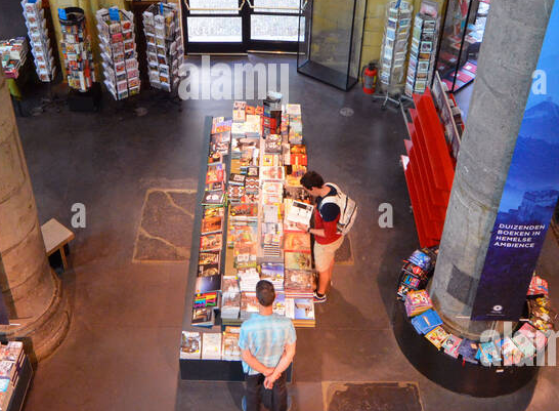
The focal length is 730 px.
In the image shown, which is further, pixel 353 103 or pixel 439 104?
pixel 353 103

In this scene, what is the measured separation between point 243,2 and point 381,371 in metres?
8.15

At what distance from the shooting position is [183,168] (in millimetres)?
11970

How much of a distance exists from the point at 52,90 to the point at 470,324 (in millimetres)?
8803

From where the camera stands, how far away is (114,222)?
10939mm

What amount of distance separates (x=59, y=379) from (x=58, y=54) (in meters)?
7.11

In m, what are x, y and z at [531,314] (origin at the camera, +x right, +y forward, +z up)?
(2.95, 9.01, -1.25)

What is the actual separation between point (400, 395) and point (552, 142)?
3437 mm

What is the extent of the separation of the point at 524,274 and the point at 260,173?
3.59 m

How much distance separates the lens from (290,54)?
15.0 metres

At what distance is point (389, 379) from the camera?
899cm

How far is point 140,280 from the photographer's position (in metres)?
10.1

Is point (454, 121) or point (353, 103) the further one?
point (353, 103)

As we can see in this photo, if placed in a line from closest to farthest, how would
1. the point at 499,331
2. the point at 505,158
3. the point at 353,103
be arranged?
the point at 505,158
the point at 499,331
the point at 353,103

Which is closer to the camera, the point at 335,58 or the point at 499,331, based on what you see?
the point at 499,331

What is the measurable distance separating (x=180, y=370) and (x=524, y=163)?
15.0 ft

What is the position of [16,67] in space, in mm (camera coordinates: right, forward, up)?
(-4863, 13094, 2556)

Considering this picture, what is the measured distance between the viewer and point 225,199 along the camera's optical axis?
9.87 m

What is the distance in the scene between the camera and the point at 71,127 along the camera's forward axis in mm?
12853

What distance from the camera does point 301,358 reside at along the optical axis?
9217 mm

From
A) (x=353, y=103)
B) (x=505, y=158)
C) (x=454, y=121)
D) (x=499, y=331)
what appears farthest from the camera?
(x=353, y=103)

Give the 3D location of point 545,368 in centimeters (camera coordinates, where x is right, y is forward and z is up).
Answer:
(317, 926, -192)

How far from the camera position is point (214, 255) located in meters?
9.30
